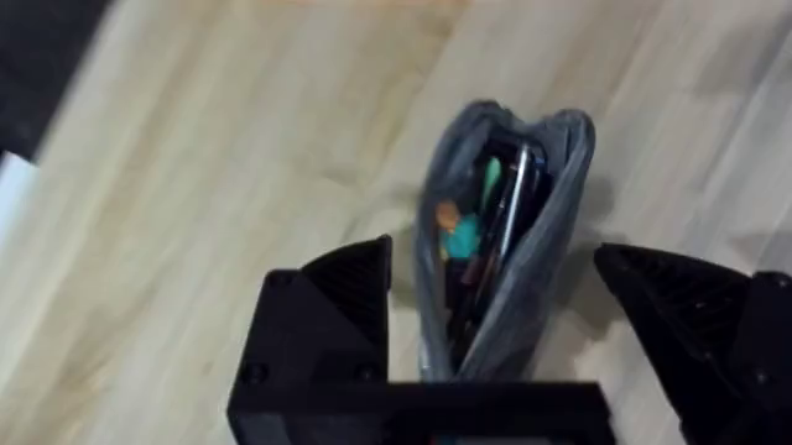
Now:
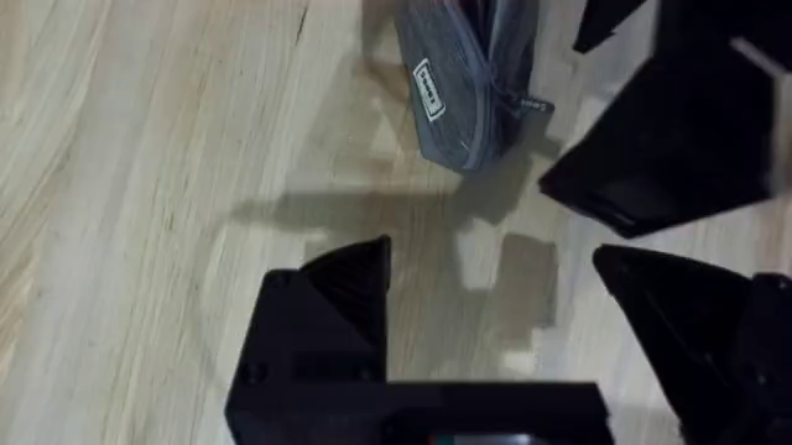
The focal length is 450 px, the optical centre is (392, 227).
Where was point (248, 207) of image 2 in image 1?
hidden
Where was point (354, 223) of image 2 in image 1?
hidden
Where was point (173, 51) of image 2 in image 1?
[246, 230]
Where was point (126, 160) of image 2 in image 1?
[189, 309]
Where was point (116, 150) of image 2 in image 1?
[185, 299]
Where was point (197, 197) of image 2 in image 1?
[229, 356]
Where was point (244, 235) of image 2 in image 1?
hidden
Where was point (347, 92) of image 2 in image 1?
hidden
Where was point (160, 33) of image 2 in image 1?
[241, 213]
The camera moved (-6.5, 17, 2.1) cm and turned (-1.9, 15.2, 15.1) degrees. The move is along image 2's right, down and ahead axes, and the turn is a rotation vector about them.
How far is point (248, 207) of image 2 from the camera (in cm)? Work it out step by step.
Same point in image 1: hidden, so can't triangulate
Estimated depth ≈ 33.3 cm
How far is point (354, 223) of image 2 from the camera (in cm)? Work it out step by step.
Same point in image 1: hidden, so can't triangulate
Estimated depth ≈ 33.7 cm
